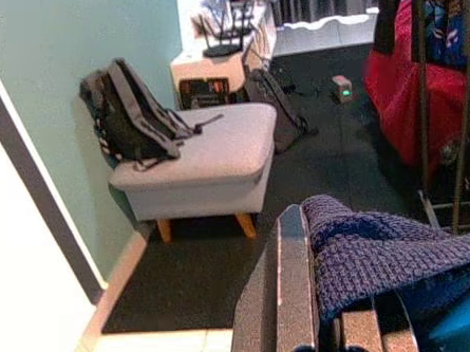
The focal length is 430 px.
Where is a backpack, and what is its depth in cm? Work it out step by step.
Location: (134, 129)
Endpoints: (81, 90), (179, 146)
Size in pixels = sqrt((179 - 81)^2 + (146 - 90)^2) = 113 px
Physical size: about 32.4 cm
Distance = focal length * physical size / size in pixels = 430 * 32.4 / 113 = 123.3 cm
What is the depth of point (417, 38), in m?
1.139
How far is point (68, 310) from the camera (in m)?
1.076
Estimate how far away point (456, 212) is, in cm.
99.8
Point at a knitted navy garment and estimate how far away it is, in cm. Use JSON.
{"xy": [369, 254], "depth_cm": 7.5}
